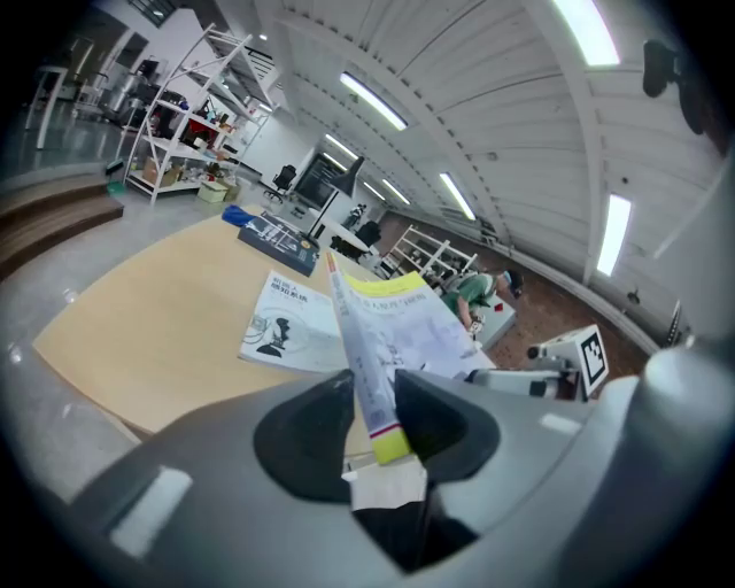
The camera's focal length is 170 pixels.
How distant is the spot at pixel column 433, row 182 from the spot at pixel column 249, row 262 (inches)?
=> ~182.1 inches
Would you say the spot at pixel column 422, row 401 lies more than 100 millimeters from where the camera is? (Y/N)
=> N
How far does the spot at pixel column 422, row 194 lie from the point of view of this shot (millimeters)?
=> ~4888 millimeters
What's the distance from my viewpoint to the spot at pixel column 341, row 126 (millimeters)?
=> ~3725 millimeters
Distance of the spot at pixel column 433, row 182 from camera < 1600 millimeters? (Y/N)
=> N
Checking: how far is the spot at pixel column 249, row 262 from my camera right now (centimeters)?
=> ~38.1 centimeters
